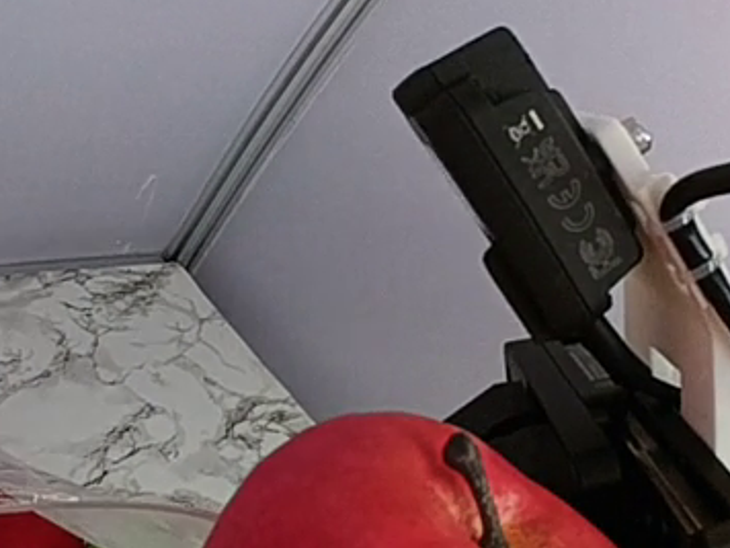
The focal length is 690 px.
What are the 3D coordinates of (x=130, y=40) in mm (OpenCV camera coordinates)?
(-200, -201, 548)

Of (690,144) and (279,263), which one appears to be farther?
(279,263)

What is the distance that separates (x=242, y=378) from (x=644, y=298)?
0.592 metres

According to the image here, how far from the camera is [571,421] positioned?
137mm

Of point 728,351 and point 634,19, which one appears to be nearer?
point 728,351

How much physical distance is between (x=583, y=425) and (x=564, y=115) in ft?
0.207

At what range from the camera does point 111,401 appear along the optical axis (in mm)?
547

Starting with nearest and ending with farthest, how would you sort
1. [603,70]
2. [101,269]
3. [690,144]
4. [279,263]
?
1. [690,144]
2. [603,70]
3. [101,269]
4. [279,263]

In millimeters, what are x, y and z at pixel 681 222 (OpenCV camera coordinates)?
(52, -9, 107)

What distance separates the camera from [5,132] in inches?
20.26

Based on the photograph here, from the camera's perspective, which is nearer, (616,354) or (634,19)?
(616,354)

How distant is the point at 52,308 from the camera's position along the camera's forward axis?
589 millimetres

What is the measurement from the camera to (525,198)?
112mm

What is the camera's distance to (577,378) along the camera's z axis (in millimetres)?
157

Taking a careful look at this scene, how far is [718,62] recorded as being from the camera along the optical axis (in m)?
0.537

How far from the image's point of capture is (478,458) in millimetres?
84

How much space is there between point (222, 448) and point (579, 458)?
19.85 inches

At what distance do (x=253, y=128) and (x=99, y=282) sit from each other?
0.774ft

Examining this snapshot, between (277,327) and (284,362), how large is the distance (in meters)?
0.040

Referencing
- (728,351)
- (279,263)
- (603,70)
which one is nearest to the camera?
(728,351)

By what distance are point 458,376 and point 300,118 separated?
0.327 metres

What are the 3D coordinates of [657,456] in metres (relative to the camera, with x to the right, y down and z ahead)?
(0.059, 0.036, 0.128)

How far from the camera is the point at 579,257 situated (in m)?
0.114
